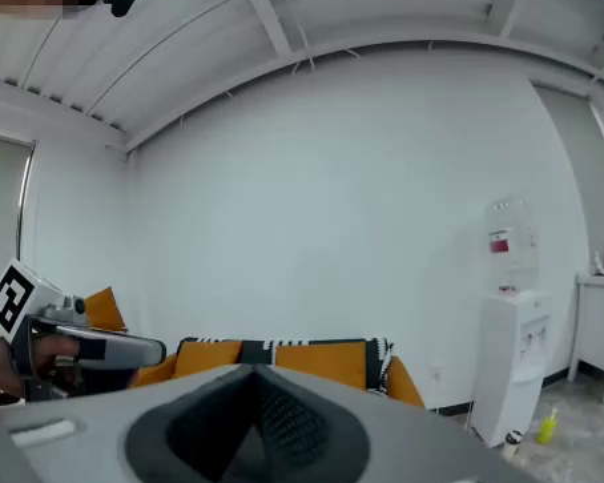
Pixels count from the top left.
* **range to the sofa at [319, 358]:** 101 centimeters
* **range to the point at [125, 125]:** 181 centimeters
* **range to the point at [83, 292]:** 103 centimeters
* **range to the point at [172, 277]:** 150 centimeters
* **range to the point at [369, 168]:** 136 centimeters
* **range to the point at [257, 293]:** 134 centimeters
